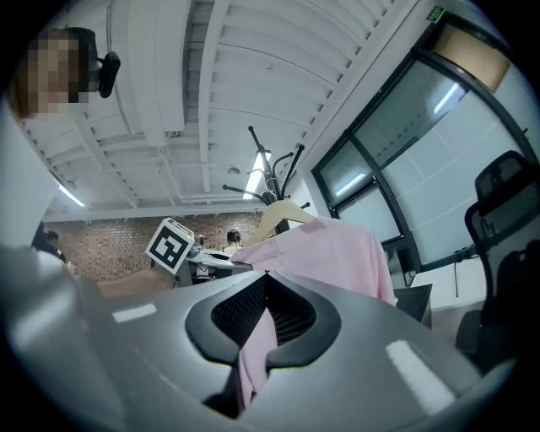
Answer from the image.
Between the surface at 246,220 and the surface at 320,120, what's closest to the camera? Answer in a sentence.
Between the surface at 246,220 and the surface at 320,120, the lens is nearest to the surface at 320,120.
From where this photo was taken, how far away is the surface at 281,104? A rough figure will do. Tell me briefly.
The depth of the surface at 281,104 is 138 centimetres.
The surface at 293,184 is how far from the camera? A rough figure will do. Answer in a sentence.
The range from the camera to the surface at 293,184 is 260 centimetres.
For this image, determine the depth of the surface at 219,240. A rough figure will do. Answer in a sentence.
From the look of it, the surface at 219,240 is 259 centimetres from the camera.
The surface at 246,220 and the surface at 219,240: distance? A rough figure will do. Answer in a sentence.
The surface at 219,240 lies at a distance from the surface at 246,220 of about 79 centimetres.
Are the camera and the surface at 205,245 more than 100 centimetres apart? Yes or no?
yes
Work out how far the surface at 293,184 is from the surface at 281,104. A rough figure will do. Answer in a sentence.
Measured point to point, the surface at 293,184 and the surface at 281,104 are 153 centimetres apart.
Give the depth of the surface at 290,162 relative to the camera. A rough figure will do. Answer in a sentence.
The camera is separated from the surface at 290,162 by 244 centimetres.
